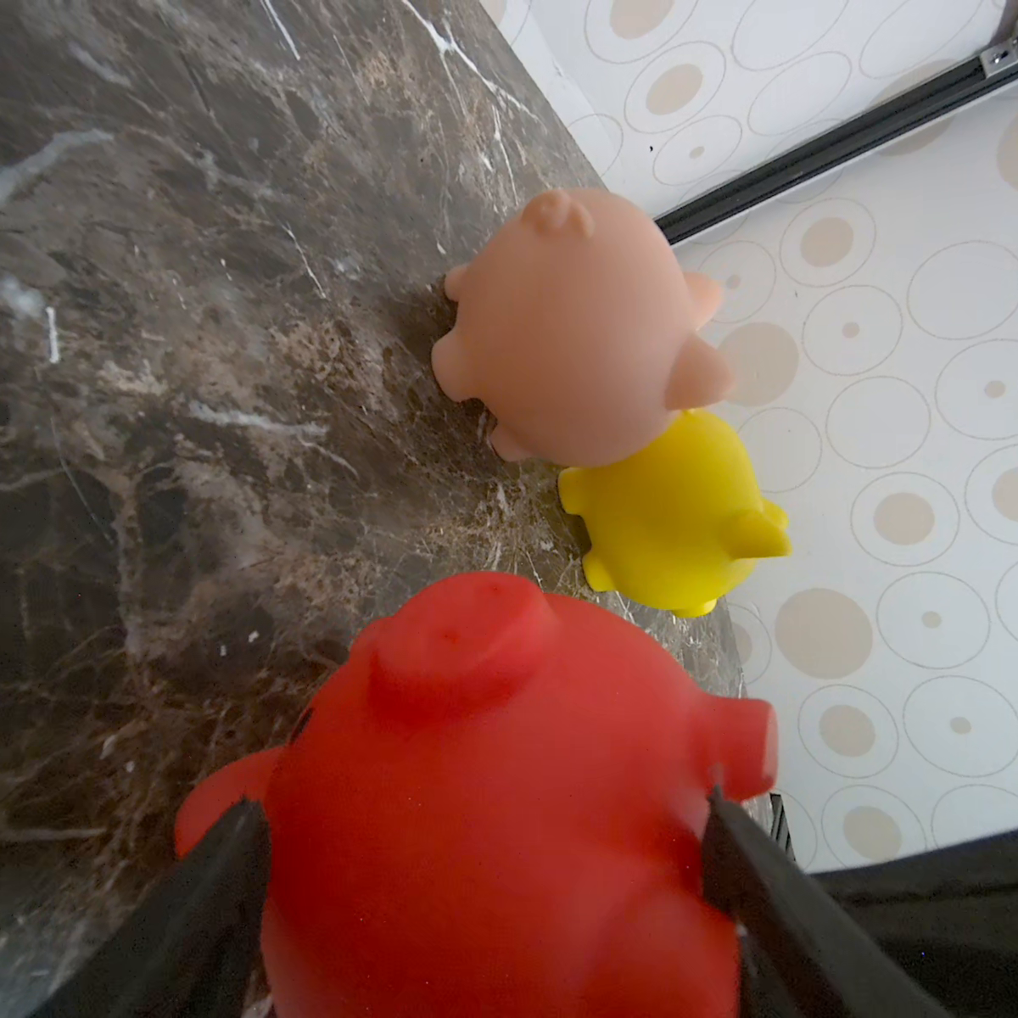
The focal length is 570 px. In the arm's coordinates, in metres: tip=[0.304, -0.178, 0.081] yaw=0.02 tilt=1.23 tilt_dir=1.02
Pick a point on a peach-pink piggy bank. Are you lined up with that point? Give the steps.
Peach-pink piggy bank: pixel (570, 344)
Spot straight below the gripper: (480, 831)
Offset right in the picture ≈ 0.078 m
Offset up in the picture ≈ 0.155 m
Picture right, in the arm's axes = (cos(yaw), sin(yaw)) = (cos(0.02), sin(0.02)) = (1.000, 0.020)
Picture up, in the arm's axes = (-sin(yaw), cos(yaw)) = (-0.020, 1.000)
Move = offset right × picture right + offset up × picture up = 0.078 × (1.000, 0.020) + 0.155 × (-0.020, 1.000) = (0.075, 0.157) m
New position = tip + move = (0.304, -0.178) + (0.075, 0.157) = (0.379, -0.021) m
Length of the move = √(0.075² + 0.157²) = 0.174 m
Lined up (within 0.02 m)? 0.174 ≥ 0.02, so no
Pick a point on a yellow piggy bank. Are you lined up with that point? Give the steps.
Yellow piggy bank: pixel (678, 517)
Spot straight below the gripper: (480, 831)
Offset right in the picture ≈ 0.200 m
Offset up in the picture ≈ 0.131 m
Picture right, in the arm's axes = (cos(yaw), sin(yaw)) = (cos(0.02), sin(0.02)) = (1.000, 0.020)
Picture up, in the arm's axes = (-sin(yaw), cos(yaw)) = (-0.020, 1.000)
Move = offset right × picture right + offset up × picture up = 0.200 × (1.000, 0.020) + 0.131 × (-0.020, 1.000) = (0.197, 0.135) m
New position = tip + move = (0.304, -0.178) + (0.197, 0.135) = (0.501, -0.043) m
Length of the move = √(0.197² + 0.135²) = 0.239 m
Lined up (within 0.02 m)? 0.239 ≥ 0.02, so no
